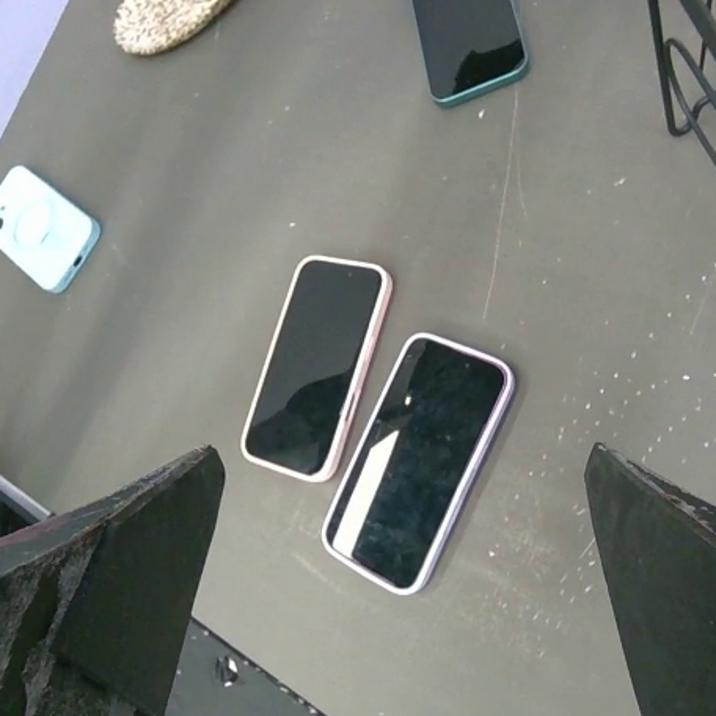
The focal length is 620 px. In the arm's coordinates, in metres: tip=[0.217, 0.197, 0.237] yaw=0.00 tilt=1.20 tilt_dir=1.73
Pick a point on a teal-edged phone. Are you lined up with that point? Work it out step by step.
Teal-edged phone: at (473, 43)
Going straight down, the gripper lands at: (553, 520)
Offset right in the picture ≈ -0.034 m
Offset up in the picture ≈ 0.332 m
Picture right, in the arm's axes = (cos(yaw), sin(yaw)) = (cos(0.00), sin(0.00)) = (1.000, 0.000)
Picture up, in the arm's axes = (-sin(yaw), cos(yaw)) = (0.000, 1.000)
Move = offset right × picture right + offset up × picture up = -0.034 × (1.000, 0.000) + 0.332 × (0.000, 1.000) = (-0.034, 0.332) m
Target = tip + move = (0.217, 0.197) + (-0.034, 0.332) = (0.183, 0.529) m
Length of the move = √((-0.034)² + 0.332²) = 0.334 m
Lined up (within 0.02 m)? 0.334 ≥ 0.02, so no
